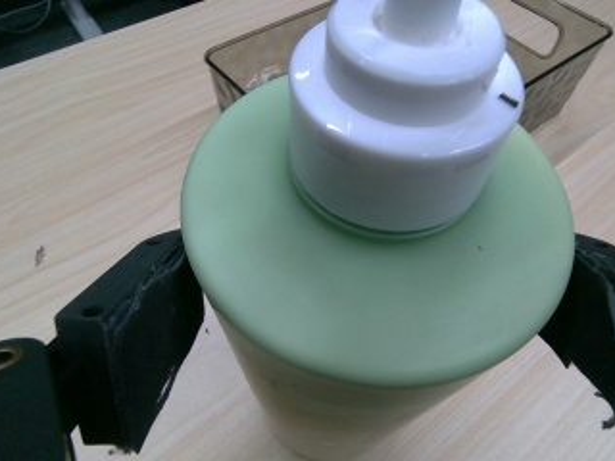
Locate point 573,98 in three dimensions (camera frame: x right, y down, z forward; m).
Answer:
(0.245, -0.121, 0.366)

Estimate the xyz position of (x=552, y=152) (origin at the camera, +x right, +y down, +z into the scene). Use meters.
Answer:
(0.202, -0.064, 0.330)

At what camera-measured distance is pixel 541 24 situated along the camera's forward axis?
42.1 centimetres

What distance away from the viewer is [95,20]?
1.430 metres

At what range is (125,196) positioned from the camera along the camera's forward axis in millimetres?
314

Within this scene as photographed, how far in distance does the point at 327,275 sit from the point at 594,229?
30.3 centimetres

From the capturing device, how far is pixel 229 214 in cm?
7.2

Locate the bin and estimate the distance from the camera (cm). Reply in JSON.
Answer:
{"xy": [562, 45], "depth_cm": 32.8}

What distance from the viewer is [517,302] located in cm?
6.6

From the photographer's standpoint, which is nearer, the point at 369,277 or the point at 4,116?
the point at 369,277

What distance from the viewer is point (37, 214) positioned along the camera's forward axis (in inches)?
12.12

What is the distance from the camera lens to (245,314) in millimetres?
66

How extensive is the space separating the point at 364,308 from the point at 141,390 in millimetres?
41

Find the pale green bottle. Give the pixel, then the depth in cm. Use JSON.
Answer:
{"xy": [379, 289], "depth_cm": 6.5}

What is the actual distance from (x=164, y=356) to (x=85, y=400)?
1.5 centimetres

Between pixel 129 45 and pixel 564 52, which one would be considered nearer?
pixel 564 52

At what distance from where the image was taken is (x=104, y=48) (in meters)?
0.411

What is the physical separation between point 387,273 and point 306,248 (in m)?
0.014
